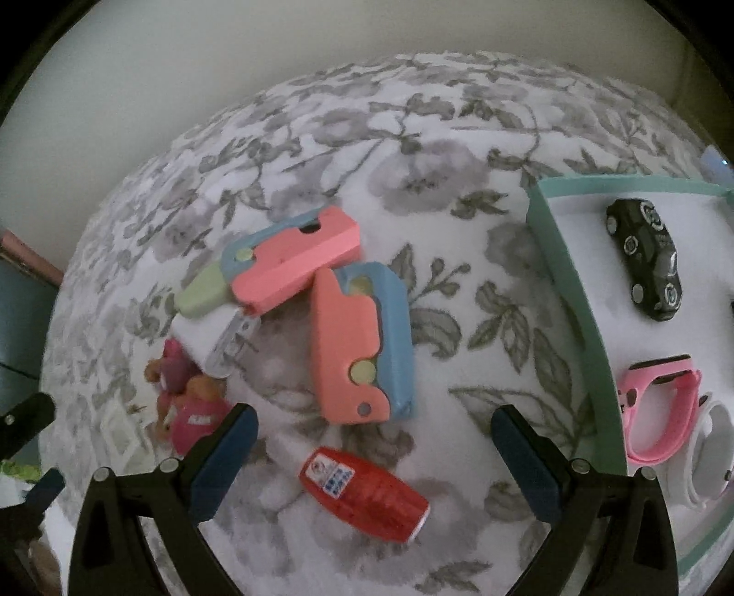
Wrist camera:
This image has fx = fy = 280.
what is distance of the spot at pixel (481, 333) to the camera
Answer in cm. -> 12 centimeters
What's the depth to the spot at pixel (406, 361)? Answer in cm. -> 11 centimeters
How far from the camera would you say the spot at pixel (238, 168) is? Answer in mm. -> 211 millimeters
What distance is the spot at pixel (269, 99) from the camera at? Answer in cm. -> 27 centimeters
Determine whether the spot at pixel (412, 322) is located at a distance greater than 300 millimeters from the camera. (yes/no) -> no
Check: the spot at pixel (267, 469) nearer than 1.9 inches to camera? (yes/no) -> no
